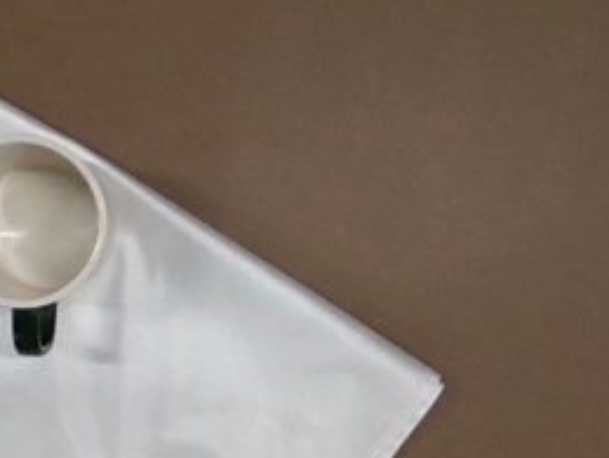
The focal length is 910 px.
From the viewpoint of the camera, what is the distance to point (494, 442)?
596mm

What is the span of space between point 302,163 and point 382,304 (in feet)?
0.340

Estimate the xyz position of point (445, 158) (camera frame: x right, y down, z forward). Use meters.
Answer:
(0.088, -0.043, 0.601)

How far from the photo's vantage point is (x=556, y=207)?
60.6 centimetres

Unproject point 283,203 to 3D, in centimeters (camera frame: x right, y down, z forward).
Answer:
(-1.5, -1.5, 59.1)

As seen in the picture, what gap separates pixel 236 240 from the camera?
1.928ft

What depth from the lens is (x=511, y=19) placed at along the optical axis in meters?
0.608

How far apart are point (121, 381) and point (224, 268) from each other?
0.099 m

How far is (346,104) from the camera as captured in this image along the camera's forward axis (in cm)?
59.7

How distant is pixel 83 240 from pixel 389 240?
19.5cm

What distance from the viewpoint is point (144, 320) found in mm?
577

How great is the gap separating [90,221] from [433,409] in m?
0.253

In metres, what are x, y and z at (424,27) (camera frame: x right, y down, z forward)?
(0.073, -0.124, 0.603)

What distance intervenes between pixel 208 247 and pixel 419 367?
0.512 feet

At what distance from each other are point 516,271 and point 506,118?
9.7 cm

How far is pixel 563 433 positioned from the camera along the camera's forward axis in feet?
1.970

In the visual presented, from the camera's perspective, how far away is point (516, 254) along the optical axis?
0.602 m

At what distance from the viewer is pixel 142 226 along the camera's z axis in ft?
1.901
